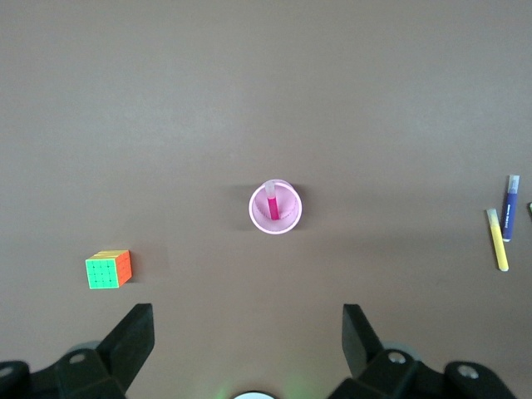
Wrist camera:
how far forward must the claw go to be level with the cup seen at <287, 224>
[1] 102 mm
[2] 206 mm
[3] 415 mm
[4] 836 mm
3
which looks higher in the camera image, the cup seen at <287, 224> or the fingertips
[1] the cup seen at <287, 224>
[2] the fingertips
1
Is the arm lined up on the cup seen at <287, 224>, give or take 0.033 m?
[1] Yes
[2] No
2
